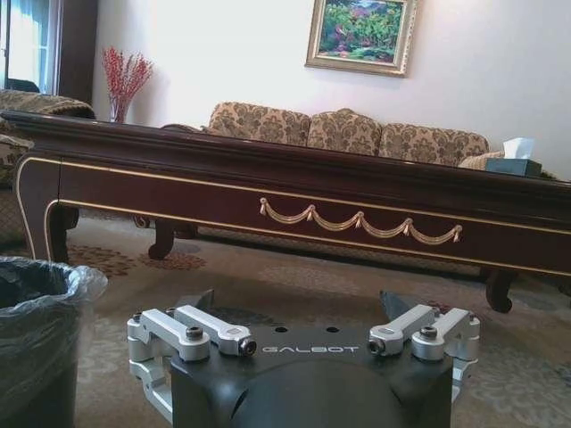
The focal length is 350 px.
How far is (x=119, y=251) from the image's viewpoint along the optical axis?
5.210 ft

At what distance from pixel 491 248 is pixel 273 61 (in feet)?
8.03

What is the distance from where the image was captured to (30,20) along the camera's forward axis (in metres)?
2.55

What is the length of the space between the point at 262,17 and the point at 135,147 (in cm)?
242.0

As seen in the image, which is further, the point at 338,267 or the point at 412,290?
the point at 338,267

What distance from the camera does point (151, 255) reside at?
153.5 centimetres

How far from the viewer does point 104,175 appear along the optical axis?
80.9 cm

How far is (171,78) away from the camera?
2.85m

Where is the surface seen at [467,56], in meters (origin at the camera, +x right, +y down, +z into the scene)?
(1.428, -1.216, 2.631)

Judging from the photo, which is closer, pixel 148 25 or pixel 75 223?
pixel 75 223

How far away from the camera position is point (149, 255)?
1.55 m

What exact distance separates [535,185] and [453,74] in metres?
2.34

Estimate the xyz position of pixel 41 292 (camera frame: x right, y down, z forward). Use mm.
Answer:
(-368, 119, 532)

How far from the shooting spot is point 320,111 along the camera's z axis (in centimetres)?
277.4

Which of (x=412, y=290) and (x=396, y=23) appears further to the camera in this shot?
(x=396, y=23)

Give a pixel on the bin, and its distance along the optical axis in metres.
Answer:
(40, 331), 0.391 metres

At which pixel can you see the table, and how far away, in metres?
(268,191), 0.780 metres

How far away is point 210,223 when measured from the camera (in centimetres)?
80.2

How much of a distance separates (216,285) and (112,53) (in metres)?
2.25
